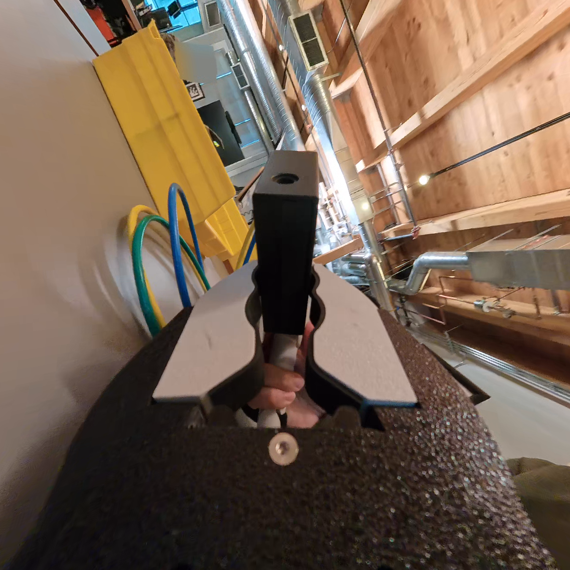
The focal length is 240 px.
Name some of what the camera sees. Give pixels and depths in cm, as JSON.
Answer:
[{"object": "black switch", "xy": [286, 234], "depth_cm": 9.9}, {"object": "beige table", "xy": [46, 278], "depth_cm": 10.5}, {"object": "yellow bin", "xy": [160, 123], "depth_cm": 32.1}]

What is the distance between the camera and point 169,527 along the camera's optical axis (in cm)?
4.0

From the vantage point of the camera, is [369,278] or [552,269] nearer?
[552,269]

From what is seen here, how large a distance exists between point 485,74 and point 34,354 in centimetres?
304.1

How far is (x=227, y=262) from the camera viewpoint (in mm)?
756

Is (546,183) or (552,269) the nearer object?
(552,269)

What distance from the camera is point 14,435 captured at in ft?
0.230

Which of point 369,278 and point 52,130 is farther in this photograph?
point 369,278

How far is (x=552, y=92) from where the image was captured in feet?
6.107

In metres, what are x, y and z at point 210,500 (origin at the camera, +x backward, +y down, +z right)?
(-0.042, 0.038, -0.013)

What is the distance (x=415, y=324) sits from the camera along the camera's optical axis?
13.835 ft

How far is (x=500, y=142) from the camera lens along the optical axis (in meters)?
2.324

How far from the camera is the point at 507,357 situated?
9.593 feet

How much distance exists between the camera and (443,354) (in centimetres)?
356.2

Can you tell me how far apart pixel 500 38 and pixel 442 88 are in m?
0.620

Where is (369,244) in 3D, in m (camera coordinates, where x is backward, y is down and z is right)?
(-4.021, -0.686, 1.420)

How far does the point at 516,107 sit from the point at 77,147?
3249 millimetres

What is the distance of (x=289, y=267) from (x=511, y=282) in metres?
2.627
